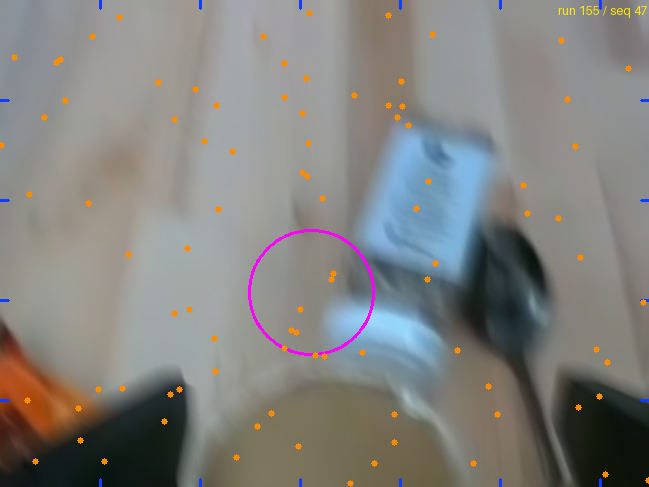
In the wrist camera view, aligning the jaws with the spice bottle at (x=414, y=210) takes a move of 2.3 cm right and 0.5 cm up.
